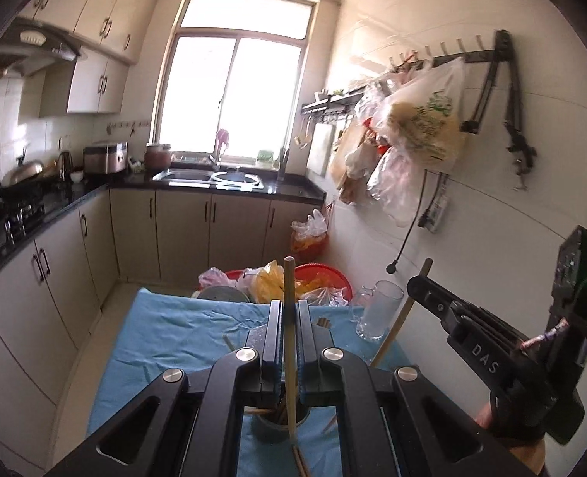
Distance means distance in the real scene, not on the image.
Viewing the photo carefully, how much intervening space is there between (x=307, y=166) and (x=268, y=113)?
0.583 metres

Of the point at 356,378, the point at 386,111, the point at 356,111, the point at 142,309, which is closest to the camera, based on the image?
the point at 356,378

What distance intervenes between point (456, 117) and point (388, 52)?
2.284 feet

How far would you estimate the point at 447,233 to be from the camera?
0.577 meters

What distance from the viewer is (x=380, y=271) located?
883 millimetres

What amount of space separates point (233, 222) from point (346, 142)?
0.832 metres

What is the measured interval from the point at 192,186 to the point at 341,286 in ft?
3.334

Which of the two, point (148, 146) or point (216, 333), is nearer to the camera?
point (216, 333)

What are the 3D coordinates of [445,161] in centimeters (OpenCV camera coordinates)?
(39.7, -20.3, 50.8)

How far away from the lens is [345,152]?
108.4 centimetres

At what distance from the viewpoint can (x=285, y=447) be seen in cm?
28.4

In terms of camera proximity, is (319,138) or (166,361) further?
(319,138)

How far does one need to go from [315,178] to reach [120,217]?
55.27 inches

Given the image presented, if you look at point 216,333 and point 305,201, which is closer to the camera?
point 216,333

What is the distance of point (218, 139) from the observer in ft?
5.126

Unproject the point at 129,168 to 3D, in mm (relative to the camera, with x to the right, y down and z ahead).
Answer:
(-1276, -558, 1486)

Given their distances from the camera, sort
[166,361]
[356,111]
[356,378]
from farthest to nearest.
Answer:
[356,111], [166,361], [356,378]

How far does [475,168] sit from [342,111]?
1.001 metres

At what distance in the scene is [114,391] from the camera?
0.893ft

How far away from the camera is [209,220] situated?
4.686 feet

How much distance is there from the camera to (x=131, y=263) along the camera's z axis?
143.5 centimetres

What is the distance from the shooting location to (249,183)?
5.079 ft

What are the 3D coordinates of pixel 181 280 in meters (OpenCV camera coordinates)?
(-0.810, 0.299, 1.573)
